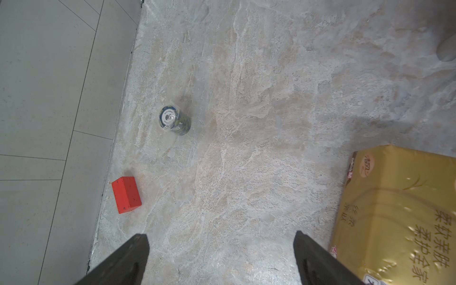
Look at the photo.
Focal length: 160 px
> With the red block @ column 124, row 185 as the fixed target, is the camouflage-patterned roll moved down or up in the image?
Down
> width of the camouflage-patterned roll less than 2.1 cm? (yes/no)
No
